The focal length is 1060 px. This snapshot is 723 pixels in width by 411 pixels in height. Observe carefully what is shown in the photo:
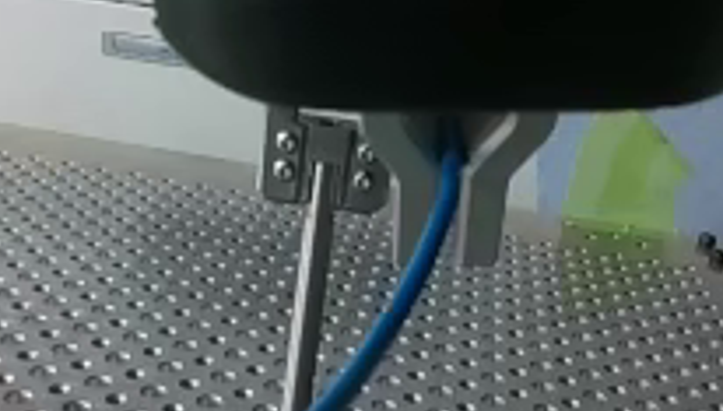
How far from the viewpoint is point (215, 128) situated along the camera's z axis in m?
1.153

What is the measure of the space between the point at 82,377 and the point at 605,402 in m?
0.197

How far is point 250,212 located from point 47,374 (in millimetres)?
218

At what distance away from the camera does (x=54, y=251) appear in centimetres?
49.0

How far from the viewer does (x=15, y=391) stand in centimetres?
36.2

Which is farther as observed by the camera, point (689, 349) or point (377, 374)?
point (689, 349)

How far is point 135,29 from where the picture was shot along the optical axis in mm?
1136

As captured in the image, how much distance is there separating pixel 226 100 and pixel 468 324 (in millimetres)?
715

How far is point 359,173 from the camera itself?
0.838ft

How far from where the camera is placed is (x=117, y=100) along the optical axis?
45.61 inches

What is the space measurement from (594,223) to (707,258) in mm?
70

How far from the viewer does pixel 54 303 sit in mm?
436

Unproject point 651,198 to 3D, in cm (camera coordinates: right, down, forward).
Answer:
(18.5, -0.4, 68.2)

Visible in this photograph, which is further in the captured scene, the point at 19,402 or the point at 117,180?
the point at 117,180

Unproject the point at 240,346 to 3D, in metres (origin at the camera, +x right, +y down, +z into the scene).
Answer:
(-0.048, 0.055, 0.418)

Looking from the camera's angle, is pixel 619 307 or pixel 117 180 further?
pixel 117 180

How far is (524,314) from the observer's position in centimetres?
49.4

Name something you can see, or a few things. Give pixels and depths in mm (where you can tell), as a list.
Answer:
- blue cable (415, 286)
- post (300, 331): 269 mm
